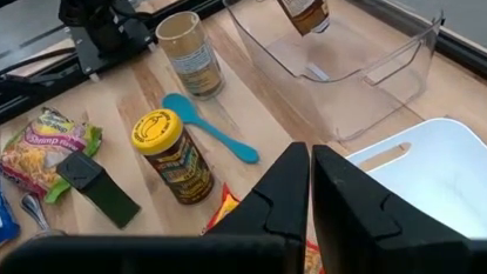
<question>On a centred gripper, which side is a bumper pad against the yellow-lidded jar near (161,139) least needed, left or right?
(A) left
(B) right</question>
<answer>B</answer>
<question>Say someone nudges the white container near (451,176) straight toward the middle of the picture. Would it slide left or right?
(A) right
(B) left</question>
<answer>B</answer>
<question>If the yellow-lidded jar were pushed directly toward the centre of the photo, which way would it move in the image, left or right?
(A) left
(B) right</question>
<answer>B</answer>
